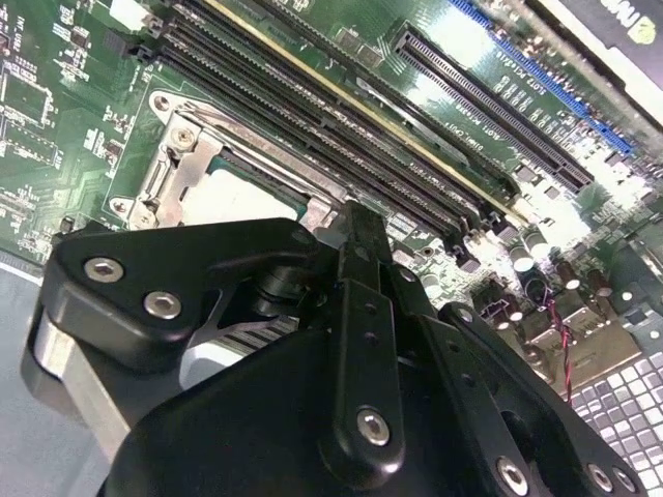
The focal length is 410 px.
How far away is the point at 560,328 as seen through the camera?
0.178 metres

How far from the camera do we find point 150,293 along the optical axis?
7.1 centimetres

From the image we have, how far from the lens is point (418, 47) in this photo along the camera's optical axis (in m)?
0.129

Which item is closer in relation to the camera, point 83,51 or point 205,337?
point 205,337

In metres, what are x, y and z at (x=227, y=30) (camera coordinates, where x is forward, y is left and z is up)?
(0.136, 0.034, 0.072)

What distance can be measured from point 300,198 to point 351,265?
0.224 ft

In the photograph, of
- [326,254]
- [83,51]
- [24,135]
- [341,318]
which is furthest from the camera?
[24,135]

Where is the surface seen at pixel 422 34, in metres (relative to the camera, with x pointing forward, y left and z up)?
(0.136, -0.031, 0.071)

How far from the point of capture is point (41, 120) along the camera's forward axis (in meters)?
0.163

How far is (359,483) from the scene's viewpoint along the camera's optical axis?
59 mm

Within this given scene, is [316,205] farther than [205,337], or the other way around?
[316,205]

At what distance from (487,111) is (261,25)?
8.2 cm

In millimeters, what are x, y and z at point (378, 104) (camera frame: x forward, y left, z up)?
(149, -18, 52)

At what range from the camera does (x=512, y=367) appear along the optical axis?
0.333 feet

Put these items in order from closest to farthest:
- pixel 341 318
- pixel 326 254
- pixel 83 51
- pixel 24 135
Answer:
pixel 341 318
pixel 326 254
pixel 83 51
pixel 24 135

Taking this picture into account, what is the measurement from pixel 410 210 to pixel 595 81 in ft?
0.337

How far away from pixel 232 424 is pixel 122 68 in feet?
0.463

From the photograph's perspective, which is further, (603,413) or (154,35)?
(603,413)

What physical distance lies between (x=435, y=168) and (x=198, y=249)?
0.355 ft

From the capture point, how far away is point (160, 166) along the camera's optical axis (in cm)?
16.5

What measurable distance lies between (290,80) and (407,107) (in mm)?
43

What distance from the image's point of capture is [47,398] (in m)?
0.078

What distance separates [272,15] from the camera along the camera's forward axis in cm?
13.4
